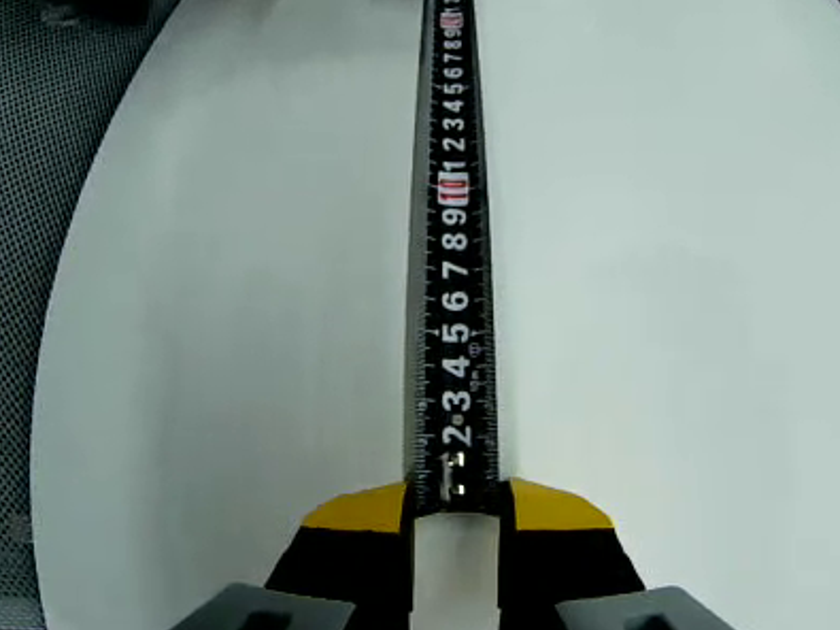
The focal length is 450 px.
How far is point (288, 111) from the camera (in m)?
0.186
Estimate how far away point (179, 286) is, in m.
0.153
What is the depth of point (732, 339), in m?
0.142
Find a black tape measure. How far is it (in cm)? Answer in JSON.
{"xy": [456, 462], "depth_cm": 11.0}
